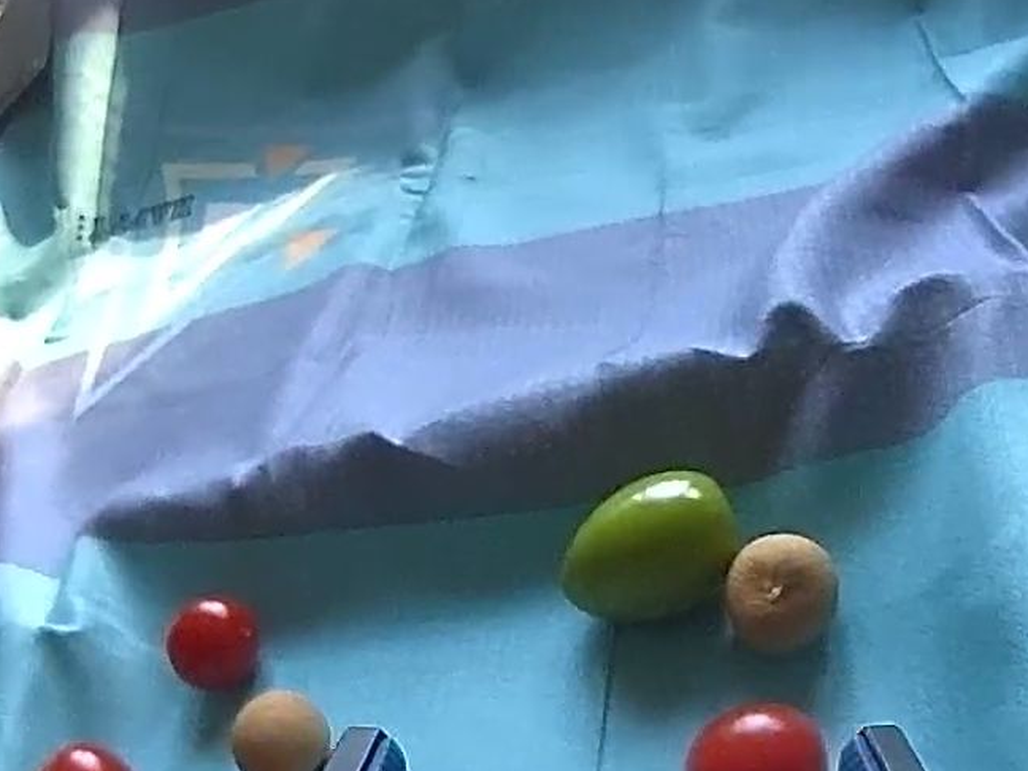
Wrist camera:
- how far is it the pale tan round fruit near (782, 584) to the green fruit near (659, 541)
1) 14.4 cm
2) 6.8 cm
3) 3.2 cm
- 3)
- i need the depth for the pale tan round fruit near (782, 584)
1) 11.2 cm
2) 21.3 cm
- 2)
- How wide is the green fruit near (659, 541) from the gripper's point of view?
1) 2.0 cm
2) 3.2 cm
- 2)
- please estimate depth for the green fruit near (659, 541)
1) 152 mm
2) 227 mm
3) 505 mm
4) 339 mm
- 2)
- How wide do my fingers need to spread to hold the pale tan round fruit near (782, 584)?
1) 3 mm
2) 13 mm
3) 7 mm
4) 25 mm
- 4)
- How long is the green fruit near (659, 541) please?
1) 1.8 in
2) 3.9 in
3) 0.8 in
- 1)
